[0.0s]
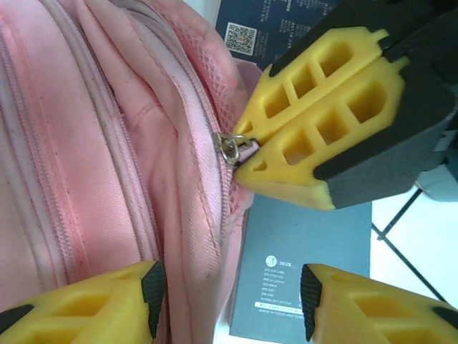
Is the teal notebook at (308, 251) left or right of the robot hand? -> right
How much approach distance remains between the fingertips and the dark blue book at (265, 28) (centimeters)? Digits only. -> 19.6
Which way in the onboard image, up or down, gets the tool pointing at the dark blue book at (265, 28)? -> up
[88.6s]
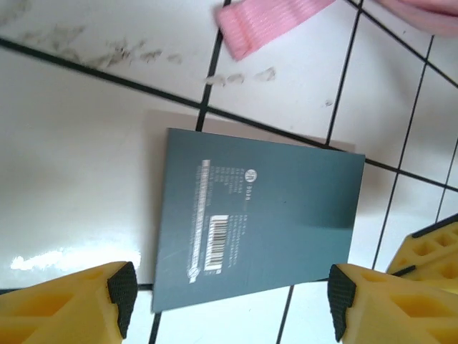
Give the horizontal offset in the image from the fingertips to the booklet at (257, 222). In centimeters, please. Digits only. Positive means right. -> +1.6
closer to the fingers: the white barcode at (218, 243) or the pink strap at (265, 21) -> white barcode
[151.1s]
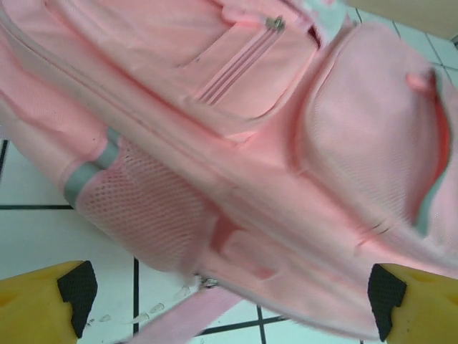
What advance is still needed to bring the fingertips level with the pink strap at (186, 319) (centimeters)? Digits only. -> 7.5
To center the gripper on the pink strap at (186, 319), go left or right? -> left
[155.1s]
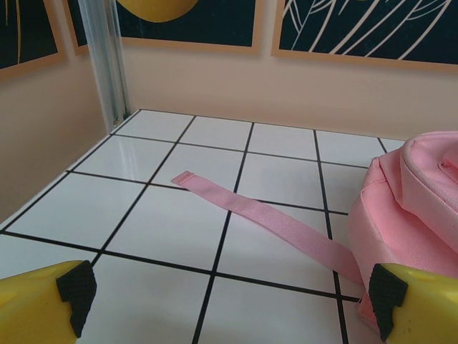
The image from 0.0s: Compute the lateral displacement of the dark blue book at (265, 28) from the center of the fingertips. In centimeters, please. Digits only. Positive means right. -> +2.9
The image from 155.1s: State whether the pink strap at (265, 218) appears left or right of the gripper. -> right
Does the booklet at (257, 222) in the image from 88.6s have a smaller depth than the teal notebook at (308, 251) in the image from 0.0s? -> Yes
